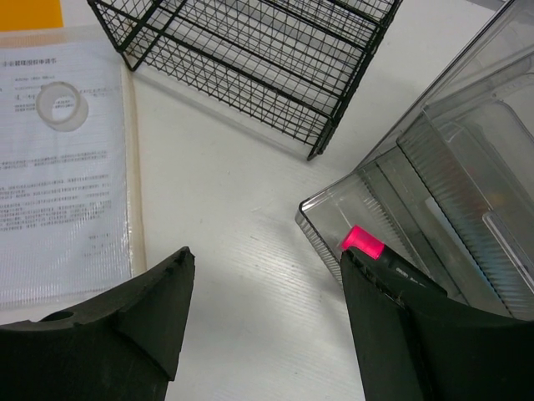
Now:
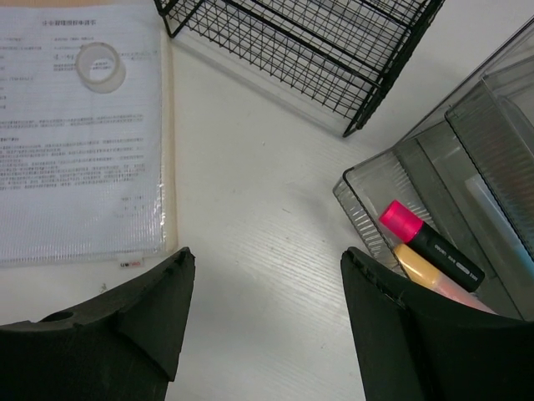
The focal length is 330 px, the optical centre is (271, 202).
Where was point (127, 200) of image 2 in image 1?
[94, 238]
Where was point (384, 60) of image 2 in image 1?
[341, 83]
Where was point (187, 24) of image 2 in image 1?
[144, 60]
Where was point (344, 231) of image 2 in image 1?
[312, 255]
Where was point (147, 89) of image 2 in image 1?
[110, 125]
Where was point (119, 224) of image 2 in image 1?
[87, 263]
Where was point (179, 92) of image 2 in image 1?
[143, 125]
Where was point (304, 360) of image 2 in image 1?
[279, 388]
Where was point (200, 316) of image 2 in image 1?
hidden
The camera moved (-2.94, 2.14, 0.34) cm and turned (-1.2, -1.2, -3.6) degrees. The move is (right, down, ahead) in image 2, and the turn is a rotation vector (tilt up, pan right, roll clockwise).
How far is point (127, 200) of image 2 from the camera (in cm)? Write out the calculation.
Same point in image 1: (94, 238)
Lens distortion: small
Without the rotation = (94, 238) rotated by (1.2, 1.2, 3.6) degrees = (101, 220)
Shift in x = 101 − 127 = -26 px
Pixels from centre = 101 − 271 = -170 px
Depth = (focal length × move right − pixels from centre × move ahead) ÷ shift = (330 × (-2.94) − (-170) × 0.34) ÷ (-26) = (-970.2 − (-57.8)) ÷ (-26) = -912.4 ÷ (-26) = 35.1 cm
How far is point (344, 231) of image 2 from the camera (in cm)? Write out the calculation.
Same point in image 1: (312, 255)
Lens distortion: small
Without the rotation = (312, 255) rotated by (1.2, 1.2, 3.6) degrees = (316, 251)
Shift in x = 316 − 344 = -28 px
Pixels from centre = 316 − 271 = 45 px
Depth = (focal length × move right − pixels from centre × move ahead) ÷ shift = (330 × (-2.94) − 45 × 0.34) ÷ (-28) = (-970.2 − 15.3) ÷ (-28) = -985.5 ÷ (-28) = 35.2 cm
